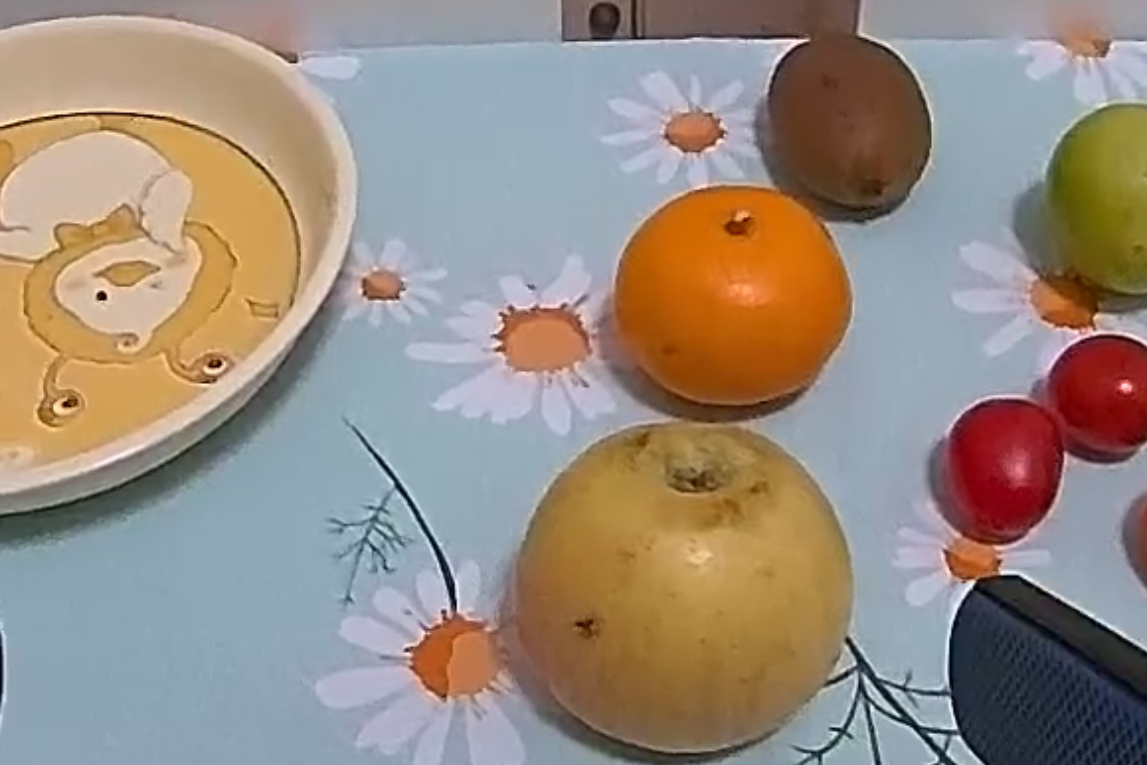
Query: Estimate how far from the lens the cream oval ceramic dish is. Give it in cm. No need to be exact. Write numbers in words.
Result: Forty-four centimetres
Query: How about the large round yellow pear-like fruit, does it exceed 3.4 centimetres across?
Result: Yes
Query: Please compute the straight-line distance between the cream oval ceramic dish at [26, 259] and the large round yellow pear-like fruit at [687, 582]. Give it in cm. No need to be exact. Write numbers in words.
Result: Twenty-four centimetres
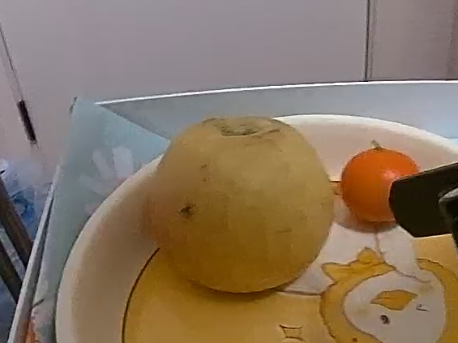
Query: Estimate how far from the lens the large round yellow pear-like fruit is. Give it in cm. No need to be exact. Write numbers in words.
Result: Twenty-one centimetres
